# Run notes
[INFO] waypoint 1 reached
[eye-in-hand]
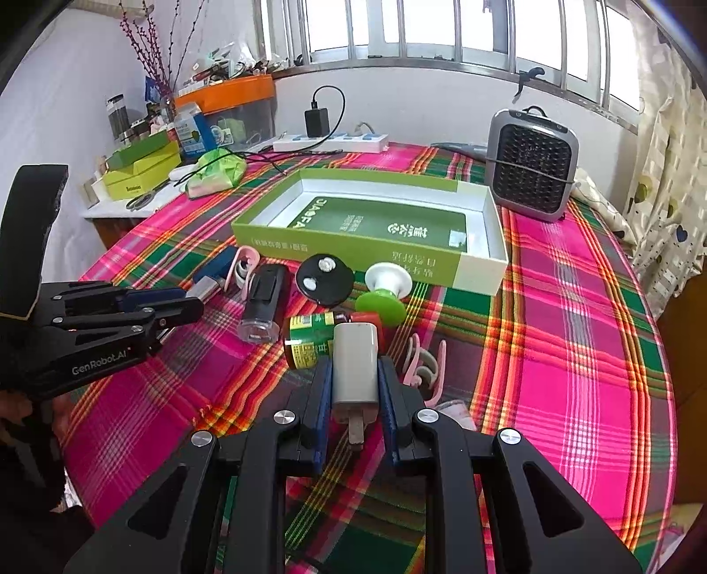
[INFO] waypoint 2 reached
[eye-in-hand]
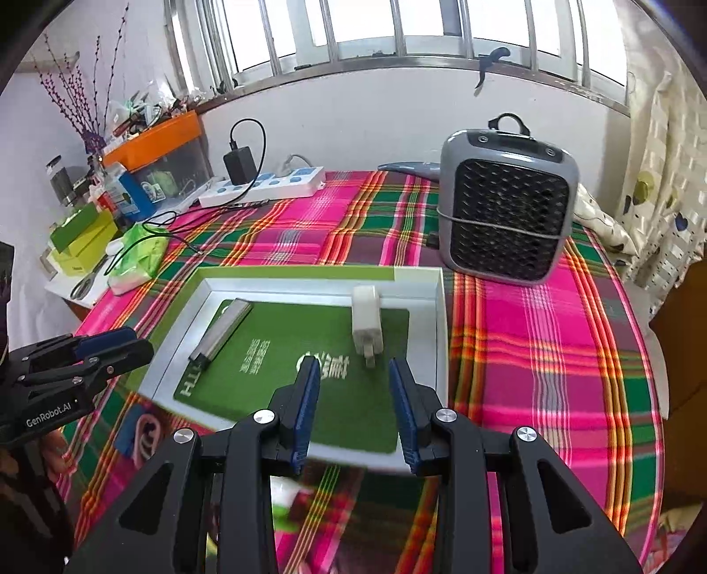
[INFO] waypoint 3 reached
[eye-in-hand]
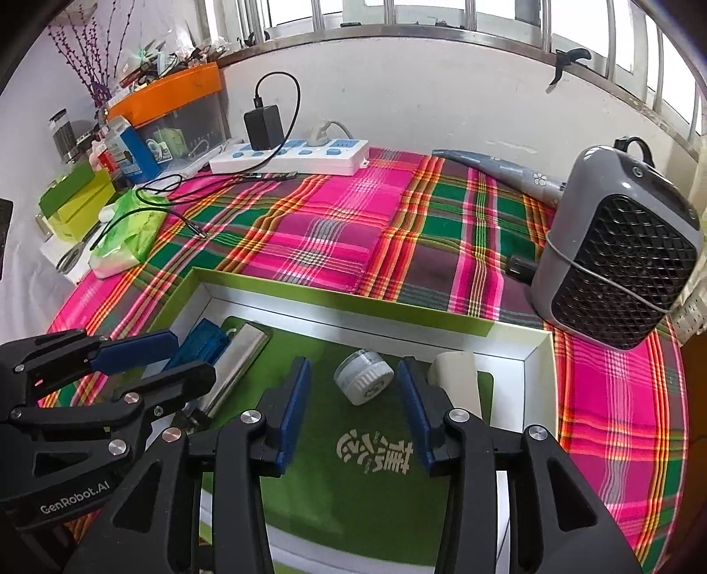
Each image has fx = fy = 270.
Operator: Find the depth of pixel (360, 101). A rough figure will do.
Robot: 419 mm
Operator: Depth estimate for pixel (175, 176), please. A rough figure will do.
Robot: 427 mm
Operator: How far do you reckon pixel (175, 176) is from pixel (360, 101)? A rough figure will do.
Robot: 395 mm
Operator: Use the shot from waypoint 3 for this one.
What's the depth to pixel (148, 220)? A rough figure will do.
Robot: 263 mm
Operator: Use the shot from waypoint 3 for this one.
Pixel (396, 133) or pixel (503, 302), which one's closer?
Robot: pixel (503, 302)
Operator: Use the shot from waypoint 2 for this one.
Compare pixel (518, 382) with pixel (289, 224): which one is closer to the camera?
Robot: pixel (518, 382)
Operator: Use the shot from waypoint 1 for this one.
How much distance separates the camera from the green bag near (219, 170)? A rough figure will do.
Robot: 377 mm
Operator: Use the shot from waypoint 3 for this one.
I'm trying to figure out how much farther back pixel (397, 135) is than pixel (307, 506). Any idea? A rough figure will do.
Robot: 343 mm
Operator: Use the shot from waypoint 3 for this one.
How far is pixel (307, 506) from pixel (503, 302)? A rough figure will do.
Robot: 184 mm
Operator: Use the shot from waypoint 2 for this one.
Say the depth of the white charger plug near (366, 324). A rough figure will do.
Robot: 177 mm
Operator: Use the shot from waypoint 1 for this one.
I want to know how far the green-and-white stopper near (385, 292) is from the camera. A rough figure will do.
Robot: 166 mm
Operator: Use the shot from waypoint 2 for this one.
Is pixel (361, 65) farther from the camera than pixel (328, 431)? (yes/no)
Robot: yes
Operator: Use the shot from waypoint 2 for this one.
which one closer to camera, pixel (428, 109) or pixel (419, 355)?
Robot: pixel (419, 355)
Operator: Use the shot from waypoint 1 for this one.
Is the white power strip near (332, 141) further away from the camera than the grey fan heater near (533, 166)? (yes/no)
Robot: yes
